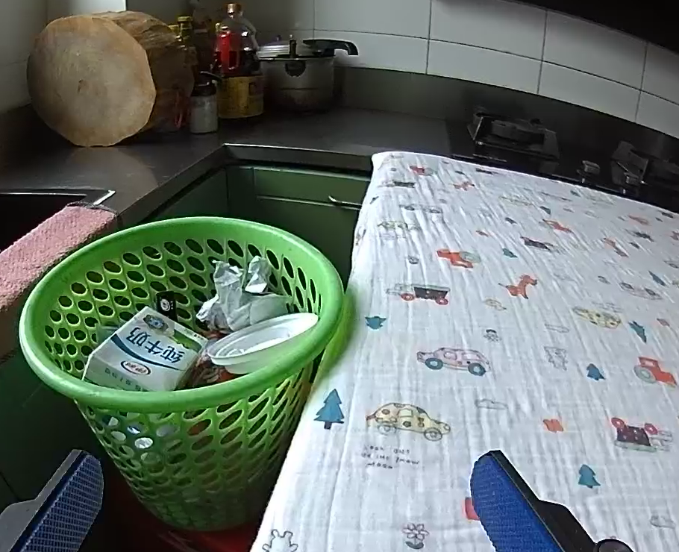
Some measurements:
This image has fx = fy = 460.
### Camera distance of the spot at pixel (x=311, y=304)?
0.414 m

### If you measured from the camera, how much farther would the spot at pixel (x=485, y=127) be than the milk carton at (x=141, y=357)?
0.668 m

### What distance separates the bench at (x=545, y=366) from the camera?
0.323 m

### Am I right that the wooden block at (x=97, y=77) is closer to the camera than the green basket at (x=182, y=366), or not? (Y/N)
N

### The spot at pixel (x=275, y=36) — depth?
1.222 m

